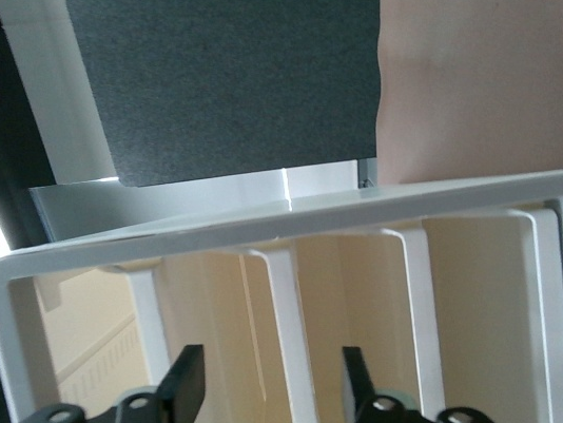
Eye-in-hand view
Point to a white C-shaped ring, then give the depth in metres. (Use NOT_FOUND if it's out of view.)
NOT_FOUND
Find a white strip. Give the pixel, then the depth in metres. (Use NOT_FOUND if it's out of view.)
(x=288, y=328), 0.199 m
